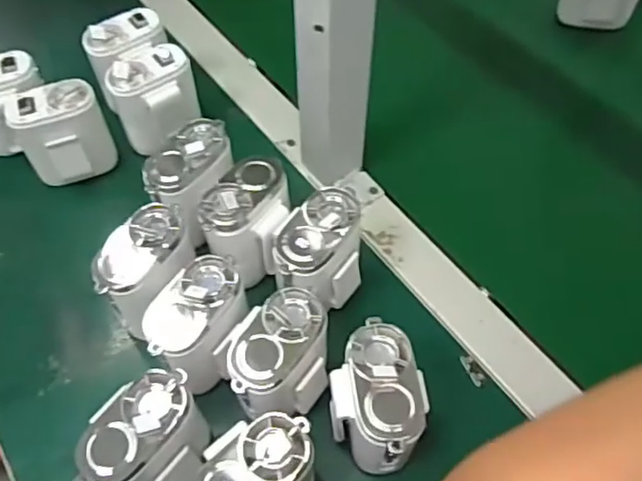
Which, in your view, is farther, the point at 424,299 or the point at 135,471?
the point at 424,299

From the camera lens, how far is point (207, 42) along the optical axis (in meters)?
0.613

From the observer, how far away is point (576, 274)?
1.622 ft

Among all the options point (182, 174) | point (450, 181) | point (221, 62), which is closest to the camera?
point (182, 174)

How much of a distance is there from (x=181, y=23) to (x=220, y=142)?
0.256m

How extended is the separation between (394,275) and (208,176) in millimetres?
158

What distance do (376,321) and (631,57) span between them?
62.6cm

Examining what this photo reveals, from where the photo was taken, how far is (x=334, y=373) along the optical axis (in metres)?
0.358

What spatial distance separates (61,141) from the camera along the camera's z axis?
0.470m

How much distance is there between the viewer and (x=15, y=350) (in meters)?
0.430

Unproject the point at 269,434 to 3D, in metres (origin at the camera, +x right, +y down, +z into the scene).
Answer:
(-0.027, 0.103, 0.322)

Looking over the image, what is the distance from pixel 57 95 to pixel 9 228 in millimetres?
117

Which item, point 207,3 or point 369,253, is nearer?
point 369,253

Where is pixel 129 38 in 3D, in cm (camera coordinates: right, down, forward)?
(-16.2, -17.1, 50.7)

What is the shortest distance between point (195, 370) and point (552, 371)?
0.242 m

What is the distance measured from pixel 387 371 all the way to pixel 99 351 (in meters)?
0.223

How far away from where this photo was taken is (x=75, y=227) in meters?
0.497

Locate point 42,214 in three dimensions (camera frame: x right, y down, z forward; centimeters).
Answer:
(-23.4, -2.2, 50.2)

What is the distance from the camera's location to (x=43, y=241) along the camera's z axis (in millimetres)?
488

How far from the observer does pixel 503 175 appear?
0.519 m

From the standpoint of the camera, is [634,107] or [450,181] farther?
[634,107]

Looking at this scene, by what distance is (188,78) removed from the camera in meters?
0.491

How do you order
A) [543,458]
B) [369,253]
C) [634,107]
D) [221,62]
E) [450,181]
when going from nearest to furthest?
[543,458], [369,253], [450,181], [221,62], [634,107]
